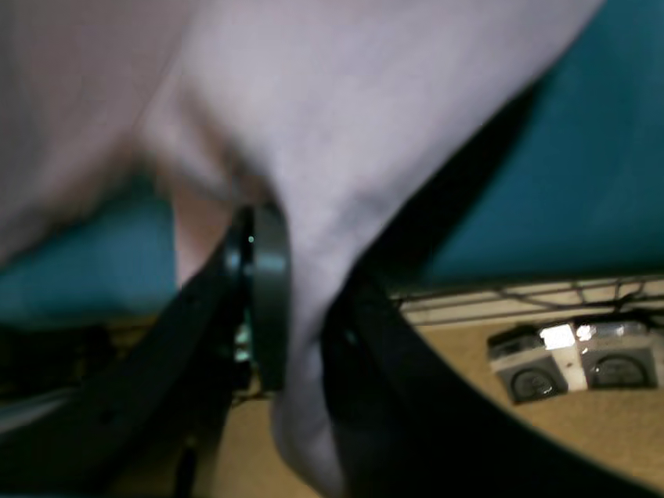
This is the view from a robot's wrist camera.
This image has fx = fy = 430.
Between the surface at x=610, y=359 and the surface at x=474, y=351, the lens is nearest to the surface at x=610, y=359.
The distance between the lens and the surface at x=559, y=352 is 34.5 inches.
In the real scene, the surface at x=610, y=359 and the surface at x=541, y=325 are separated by 4.8 inches, point to point.
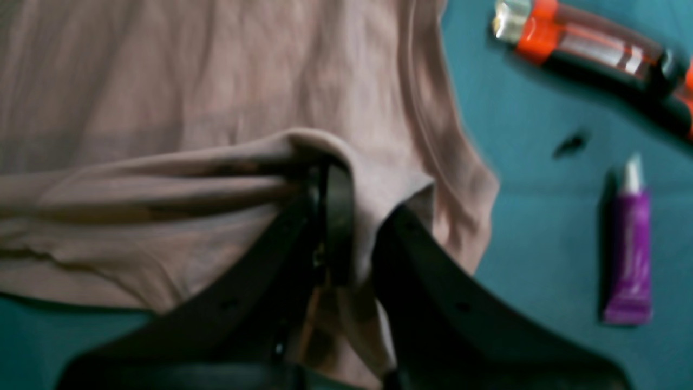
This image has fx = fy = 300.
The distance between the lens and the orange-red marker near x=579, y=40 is 6.9 inches.
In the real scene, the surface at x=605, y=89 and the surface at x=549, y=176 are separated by 2.5 inches, point to point.
